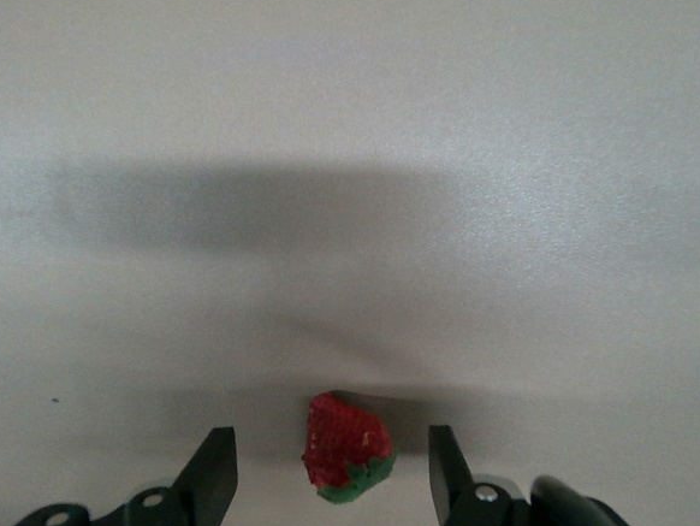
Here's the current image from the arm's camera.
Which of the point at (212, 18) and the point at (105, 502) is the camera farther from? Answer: the point at (105, 502)
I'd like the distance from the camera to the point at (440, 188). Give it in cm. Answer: about 16.4 cm
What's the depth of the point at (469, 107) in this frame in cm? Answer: about 16.0 cm
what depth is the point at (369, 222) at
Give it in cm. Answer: about 16.8 cm
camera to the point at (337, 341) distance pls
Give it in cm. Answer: about 17.4 cm
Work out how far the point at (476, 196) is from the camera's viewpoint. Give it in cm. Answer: about 16.4 cm
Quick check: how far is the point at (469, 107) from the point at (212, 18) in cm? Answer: about 9.5 cm
